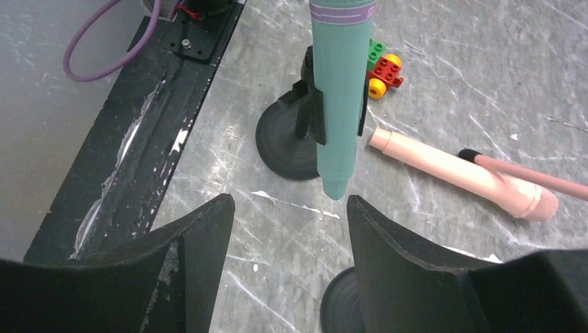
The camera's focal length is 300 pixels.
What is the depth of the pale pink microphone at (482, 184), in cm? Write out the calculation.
Real span: about 23.3 cm
Opposite edges: (370, 143), (556, 212)
Span in pixels = sqrt((556 - 370)^2 + (212 - 143)^2) = 198 px
Distance = focal length * real span / span in pixels = 300 * 23.3 / 198 = 35.3 cm
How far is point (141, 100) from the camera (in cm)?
39.8
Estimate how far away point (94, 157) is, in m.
0.37
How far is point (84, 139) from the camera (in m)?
0.38
